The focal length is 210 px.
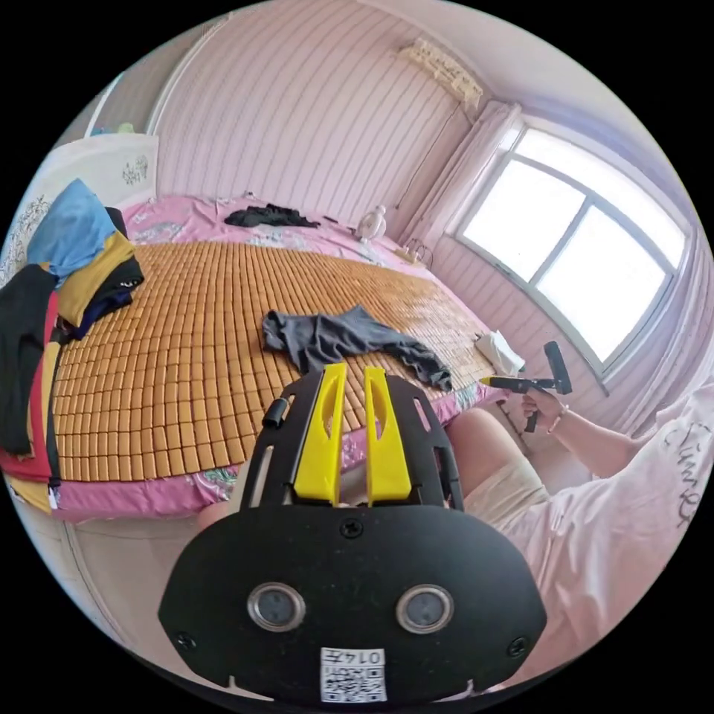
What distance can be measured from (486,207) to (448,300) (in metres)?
1.67

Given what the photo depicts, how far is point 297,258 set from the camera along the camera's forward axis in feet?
2.94

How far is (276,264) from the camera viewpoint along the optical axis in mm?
779

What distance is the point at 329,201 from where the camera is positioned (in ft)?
5.92

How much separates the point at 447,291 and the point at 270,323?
5.060 ft

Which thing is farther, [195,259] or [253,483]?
[195,259]

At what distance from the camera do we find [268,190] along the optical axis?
1467 mm

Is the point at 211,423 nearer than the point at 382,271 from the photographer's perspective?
Yes

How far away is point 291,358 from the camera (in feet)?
1.59

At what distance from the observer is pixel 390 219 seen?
2.24 metres

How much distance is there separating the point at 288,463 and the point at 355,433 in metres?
0.38

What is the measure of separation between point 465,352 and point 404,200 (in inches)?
88.60

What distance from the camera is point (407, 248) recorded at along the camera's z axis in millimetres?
1769

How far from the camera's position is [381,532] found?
4.5 cm

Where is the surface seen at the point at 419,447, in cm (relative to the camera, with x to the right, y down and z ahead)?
(2.3, 3.2, 7.4)

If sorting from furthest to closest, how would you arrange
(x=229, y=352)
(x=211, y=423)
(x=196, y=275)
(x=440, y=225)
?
(x=440, y=225) → (x=196, y=275) → (x=229, y=352) → (x=211, y=423)

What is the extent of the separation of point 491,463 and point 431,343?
0.54 metres

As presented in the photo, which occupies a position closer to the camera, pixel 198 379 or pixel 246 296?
pixel 198 379

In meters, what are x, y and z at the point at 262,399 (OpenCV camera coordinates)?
(-0.193, 0.070, 0.388)

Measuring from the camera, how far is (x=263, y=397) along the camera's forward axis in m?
0.39

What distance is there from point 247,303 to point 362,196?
7.145 feet

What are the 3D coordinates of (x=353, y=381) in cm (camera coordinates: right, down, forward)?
(-1.3, 4.4, 51.9)

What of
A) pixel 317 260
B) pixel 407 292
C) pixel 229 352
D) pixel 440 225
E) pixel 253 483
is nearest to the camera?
pixel 253 483
